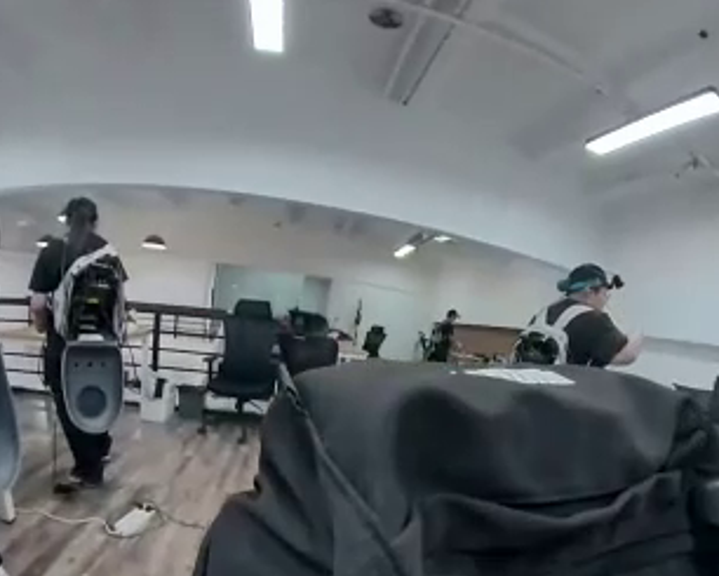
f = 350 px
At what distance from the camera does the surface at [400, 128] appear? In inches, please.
151.0 inches.

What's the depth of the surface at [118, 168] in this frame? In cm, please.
329.4 centimeters.

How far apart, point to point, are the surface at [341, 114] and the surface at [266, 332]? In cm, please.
233.0 centimeters.

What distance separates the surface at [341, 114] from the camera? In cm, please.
372.6 centimeters.

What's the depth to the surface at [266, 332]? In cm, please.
320.2 centimeters.

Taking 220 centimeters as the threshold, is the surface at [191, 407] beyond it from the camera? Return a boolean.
True

